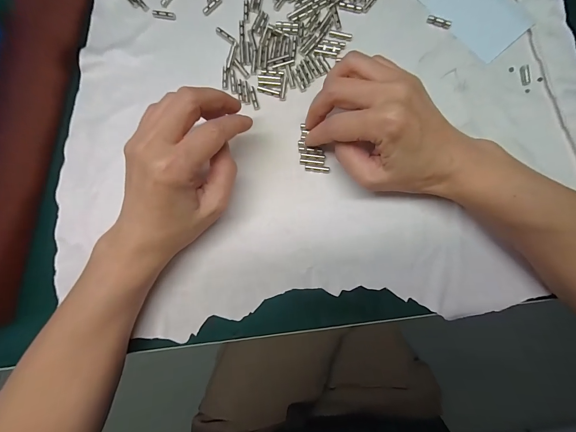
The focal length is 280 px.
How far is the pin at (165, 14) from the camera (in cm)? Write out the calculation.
Opposite edges: (151, 13), (176, 16)
Physical span: about 2.2 cm
Apparent span = sqrt((176 - 151)^2 + (16 - 13)^2) = 25 px
Depth = focal length * physical span / apparent span = 280 * 2.2 / 25 = 24.6 cm
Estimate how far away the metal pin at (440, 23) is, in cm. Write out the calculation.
Opposite edges: (427, 18), (451, 26)
Physical span: about 2.2 cm
Apparent span = sqrt((451 - 427)^2 + (26 - 18)^2) = 25 px
Depth = focal length * physical span / apparent span = 280 * 2.2 / 25 = 24.6 cm
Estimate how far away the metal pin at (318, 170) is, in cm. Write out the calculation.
Opposite edges: (304, 168), (329, 170)
Physical span: about 2.1 cm
Apparent span = sqrt((329 - 304)^2 + (170 - 168)^2) = 25 px
Depth = focal length * physical span / apparent span = 280 * 2.1 / 25 = 23.5 cm
